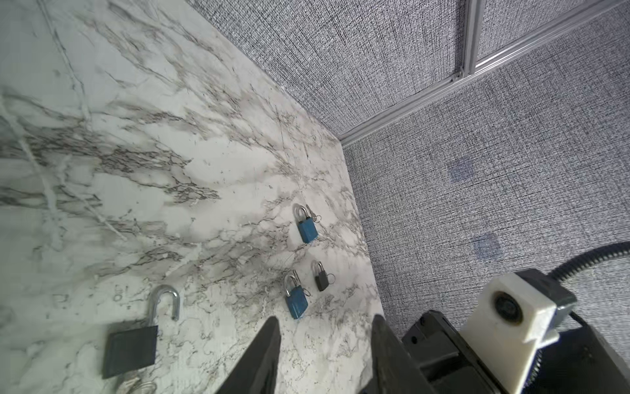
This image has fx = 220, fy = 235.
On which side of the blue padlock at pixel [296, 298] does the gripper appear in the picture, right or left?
right

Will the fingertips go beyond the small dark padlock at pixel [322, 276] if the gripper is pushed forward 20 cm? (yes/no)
no

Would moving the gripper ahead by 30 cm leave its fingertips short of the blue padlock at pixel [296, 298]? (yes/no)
no

